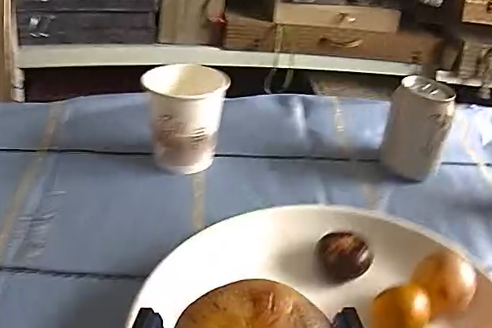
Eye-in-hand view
Which direction on screen, down or up, brings the white plate located at column 254, row 233 to the can located at column 417, row 128?
[a] up
[b] down
-> a
Which direction, right or left, would a robot push the paper cup located at column 185, row 120 to get it to the can located at column 417, row 128?
[a] left
[b] right
-> b
Relative to the white plate located at column 254, row 233, how far left/right, up/down and forward/back is the paper cup located at column 185, row 120, using the camera's directions?
[a] right by 57 mm / down by 91 mm / forward by 66 mm
[b] left by 57 mm / up by 91 mm / forward by 66 mm
[c] right by 57 mm / up by 91 mm / forward by 66 mm
[d] left by 57 mm / down by 91 mm / forward by 66 mm
-> b
